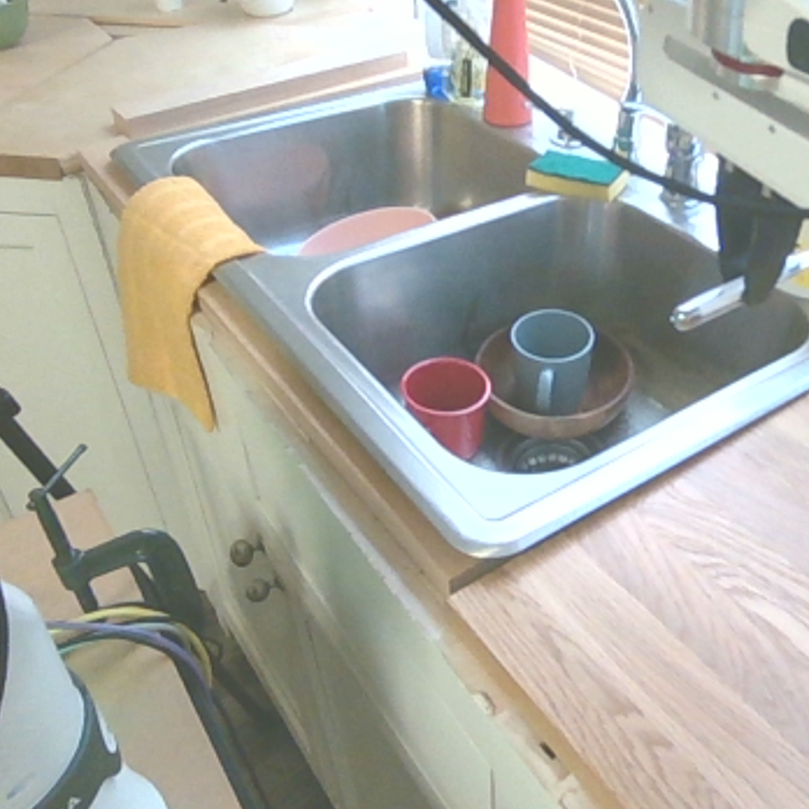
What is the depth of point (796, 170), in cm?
45.0
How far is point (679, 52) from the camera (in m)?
0.504
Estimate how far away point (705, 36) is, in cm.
43.0
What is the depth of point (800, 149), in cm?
44.1
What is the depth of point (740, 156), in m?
0.488
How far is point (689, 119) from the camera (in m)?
0.516
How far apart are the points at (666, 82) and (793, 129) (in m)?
0.107
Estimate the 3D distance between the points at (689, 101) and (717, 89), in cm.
2.9
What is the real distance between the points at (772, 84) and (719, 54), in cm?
3.0
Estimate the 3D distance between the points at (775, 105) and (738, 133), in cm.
3.4
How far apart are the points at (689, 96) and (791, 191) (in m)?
0.088
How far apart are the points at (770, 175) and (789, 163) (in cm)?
1.8
